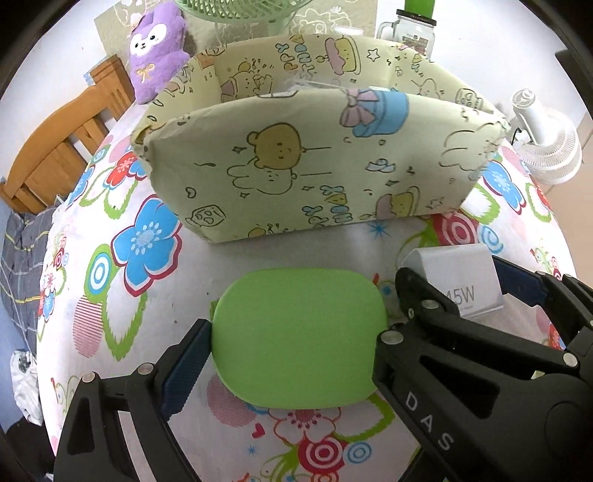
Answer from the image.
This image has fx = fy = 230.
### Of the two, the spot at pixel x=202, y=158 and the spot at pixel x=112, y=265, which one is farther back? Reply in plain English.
Of the spot at pixel x=202, y=158 and the spot at pixel x=112, y=265, the one sitting further away is the spot at pixel x=112, y=265.

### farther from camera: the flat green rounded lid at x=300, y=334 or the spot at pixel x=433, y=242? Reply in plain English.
Depth comparison of the flat green rounded lid at x=300, y=334 and the spot at pixel x=433, y=242: the farther is the spot at pixel x=433, y=242.

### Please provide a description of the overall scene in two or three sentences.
A black gripper reaches over a table covered with a white cloth printed with colourful flowers, with its jaws on either side of a flat green rounded object. Behind it stands a pale yellow fabric container decorated with cartoon bears, and a white charger block marked 45W lies to the right. A purple plush toy, a white fan and a wooden chair or bed frame are visible around the table.

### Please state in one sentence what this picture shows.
The picture shows a black gripper positioned around a green rounded object on a floral tablecloth, with a cartoon-print fabric container and other household items nearby.

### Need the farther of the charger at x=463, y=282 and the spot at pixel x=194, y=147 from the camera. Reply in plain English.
Between the charger at x=463, y=282 and the spot at pixel x=194, y=147, the one lying at greater depth is the charger at x=463, y=282.

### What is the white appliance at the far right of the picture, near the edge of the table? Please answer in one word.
Fan

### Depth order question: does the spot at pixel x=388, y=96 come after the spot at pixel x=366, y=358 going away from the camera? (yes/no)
No.

